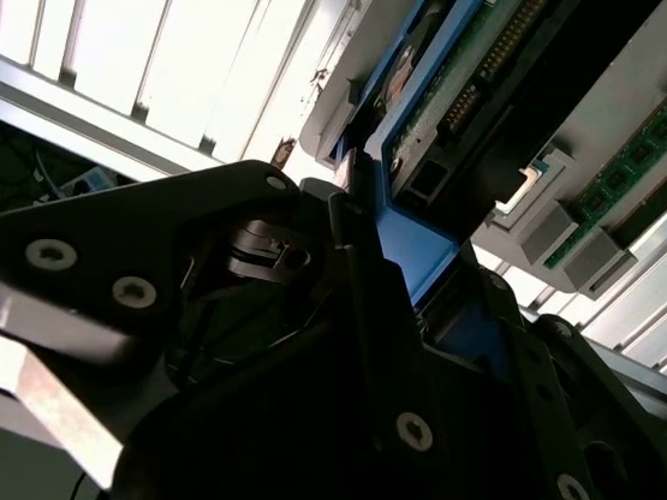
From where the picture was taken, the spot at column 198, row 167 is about 279 mm away.
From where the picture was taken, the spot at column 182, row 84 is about 253 mm away.
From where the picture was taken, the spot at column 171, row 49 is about 243 mm away.
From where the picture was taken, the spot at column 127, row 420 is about 66 mm away.
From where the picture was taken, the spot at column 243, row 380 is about 70 mm away.
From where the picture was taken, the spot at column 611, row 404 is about 101 mm away.
